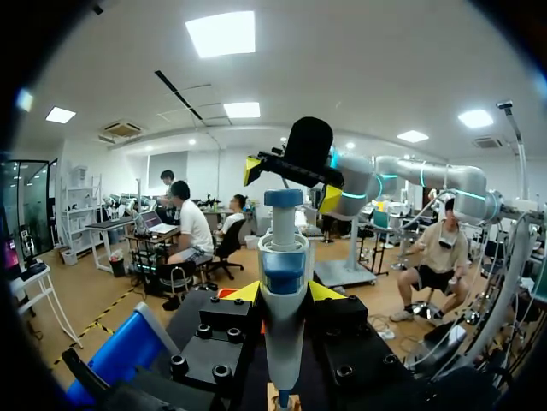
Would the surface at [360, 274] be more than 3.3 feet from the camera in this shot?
yes
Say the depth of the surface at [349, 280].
7.0 feet
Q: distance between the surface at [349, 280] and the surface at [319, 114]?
9.2 feet
